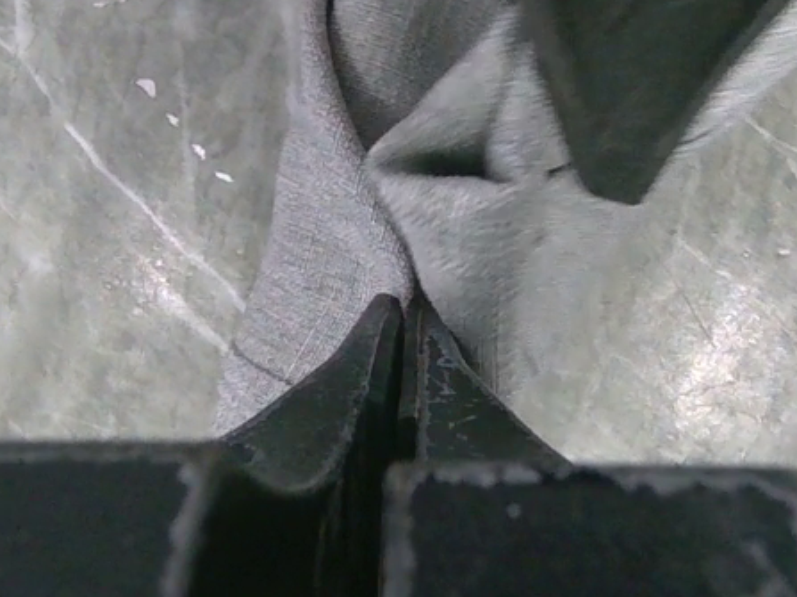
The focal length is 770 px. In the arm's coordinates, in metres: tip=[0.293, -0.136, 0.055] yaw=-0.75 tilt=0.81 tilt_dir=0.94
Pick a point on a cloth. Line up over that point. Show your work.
Cloth: pixel (428, 198)
Where the gripper would land: (437, 275)
Gap right in the image ≈ 0.001 m
Gap up in the image ≈ 0.021 m
Image right, in the arm's axes = (cos(yaw), sin(yaw)) = (cos(-0.75), sin(-0.75)) = (0.732, -0.682)
Image up, in the arm's axes = (-sin(yaw), cos(yaw)) = (0.682, 0.732)
Move = gap right × image right + gap up × image up = 0.001 × (0.732, -0.682) + 0.021 × (0.682, 0.732) = (0.015, 0.015) m
New position = tip + move = (0.293, -0.136) + (0.015, 0.015) = (0.308, -0.121) m
Distance to move = √(0.015² + 0.015²) = 0.021 m
Lined up to begin with (within 0.02 m)? 0.021 ≥ 0.02, so no
